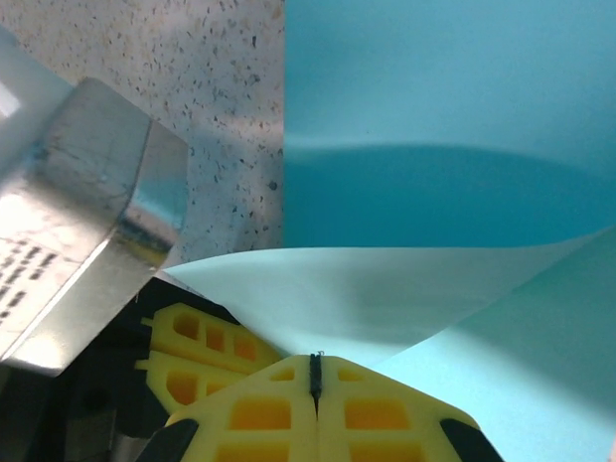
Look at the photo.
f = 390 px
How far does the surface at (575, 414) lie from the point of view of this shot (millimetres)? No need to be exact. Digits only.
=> 90
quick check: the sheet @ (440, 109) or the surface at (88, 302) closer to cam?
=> surface at (88, 302)
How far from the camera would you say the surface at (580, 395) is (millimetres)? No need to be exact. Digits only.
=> 89
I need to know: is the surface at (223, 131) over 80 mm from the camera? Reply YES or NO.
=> YES.
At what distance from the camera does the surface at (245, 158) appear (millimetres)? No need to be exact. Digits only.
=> 142
